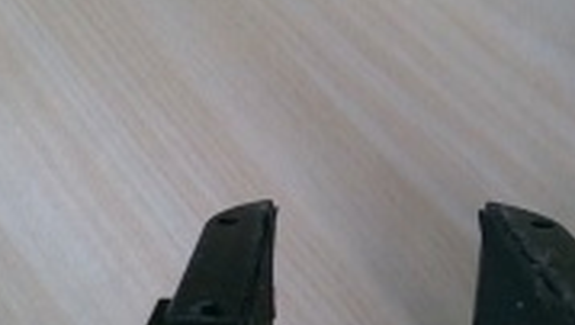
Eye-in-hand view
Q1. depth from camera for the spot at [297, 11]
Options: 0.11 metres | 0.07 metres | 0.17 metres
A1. 0.17 metres

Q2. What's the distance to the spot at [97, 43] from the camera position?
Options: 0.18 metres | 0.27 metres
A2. 0.18 metres

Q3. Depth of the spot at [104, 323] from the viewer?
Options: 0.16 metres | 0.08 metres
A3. 0.16 metres

